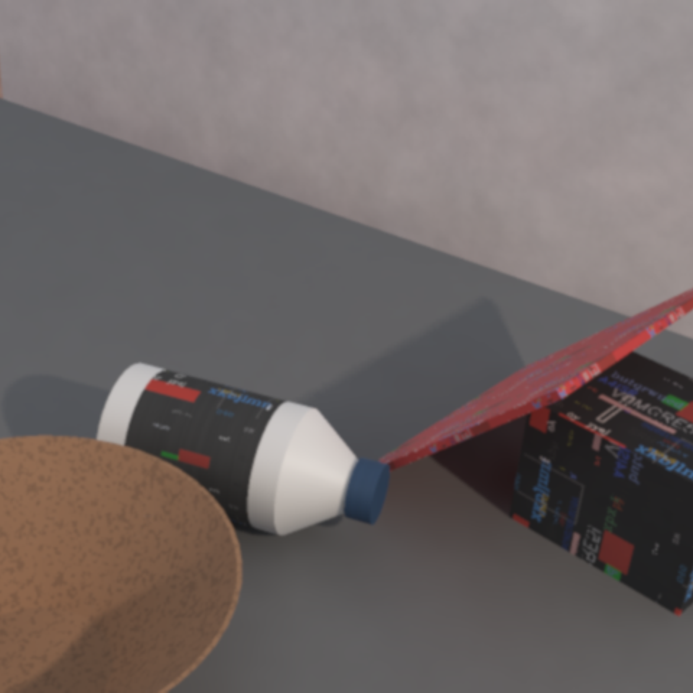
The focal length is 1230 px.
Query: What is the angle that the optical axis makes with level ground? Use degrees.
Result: 32°.
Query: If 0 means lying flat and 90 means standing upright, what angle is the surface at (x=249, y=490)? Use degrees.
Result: 78°.
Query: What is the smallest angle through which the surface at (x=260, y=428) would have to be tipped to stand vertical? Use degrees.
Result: 68°.
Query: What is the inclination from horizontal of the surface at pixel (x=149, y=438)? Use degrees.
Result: 57°.
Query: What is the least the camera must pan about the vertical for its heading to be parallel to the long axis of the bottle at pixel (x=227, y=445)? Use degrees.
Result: 73°.
